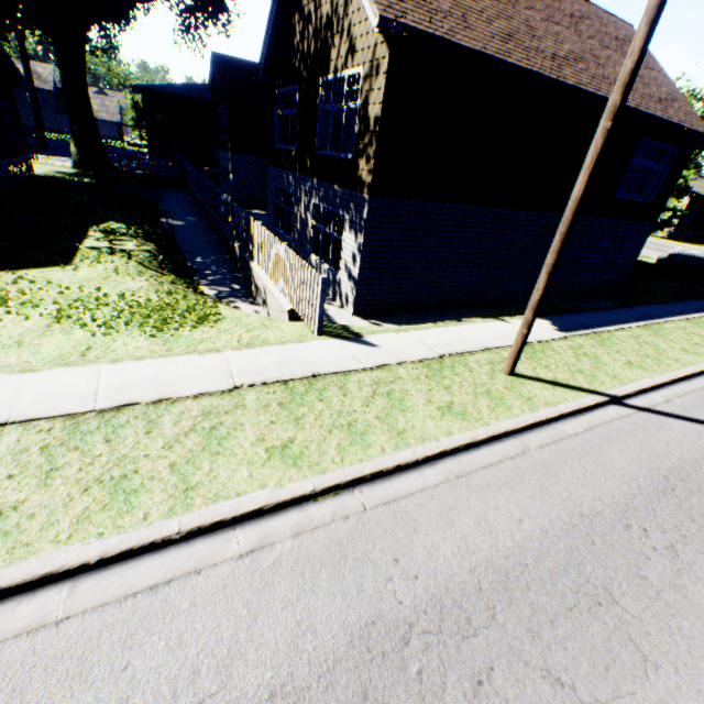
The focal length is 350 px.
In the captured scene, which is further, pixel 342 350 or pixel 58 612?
pixel 342 350

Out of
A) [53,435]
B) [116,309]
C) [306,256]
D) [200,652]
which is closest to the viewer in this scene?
[200,652]

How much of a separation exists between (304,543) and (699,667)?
349cm

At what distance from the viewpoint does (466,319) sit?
10117mm

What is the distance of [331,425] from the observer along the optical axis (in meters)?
4.84

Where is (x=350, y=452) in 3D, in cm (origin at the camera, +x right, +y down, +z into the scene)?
(-2, 127, 443)

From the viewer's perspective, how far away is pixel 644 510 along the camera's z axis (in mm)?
4363

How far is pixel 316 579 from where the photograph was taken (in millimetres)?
3178

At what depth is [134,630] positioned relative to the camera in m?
2.68

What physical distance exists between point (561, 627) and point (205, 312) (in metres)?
7.51

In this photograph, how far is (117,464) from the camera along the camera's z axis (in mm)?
3830

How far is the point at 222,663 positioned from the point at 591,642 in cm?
303

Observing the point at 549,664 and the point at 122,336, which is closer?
the point at 549,664

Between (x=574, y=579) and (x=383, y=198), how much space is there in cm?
899

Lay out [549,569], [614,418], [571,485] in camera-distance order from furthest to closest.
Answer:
[614,418] > [571,485] > [549,569]

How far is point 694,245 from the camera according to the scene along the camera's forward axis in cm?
3616

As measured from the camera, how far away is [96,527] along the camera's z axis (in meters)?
3.21

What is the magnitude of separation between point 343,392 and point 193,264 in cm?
1067

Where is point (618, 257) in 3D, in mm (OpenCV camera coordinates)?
(13297, -4688, 17547)

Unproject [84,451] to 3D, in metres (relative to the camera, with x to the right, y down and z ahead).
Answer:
(-2.99, 1.11, 3.93)

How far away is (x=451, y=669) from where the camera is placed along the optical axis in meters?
2.72

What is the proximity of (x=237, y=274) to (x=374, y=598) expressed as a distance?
12.1m

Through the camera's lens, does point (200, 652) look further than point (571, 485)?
No
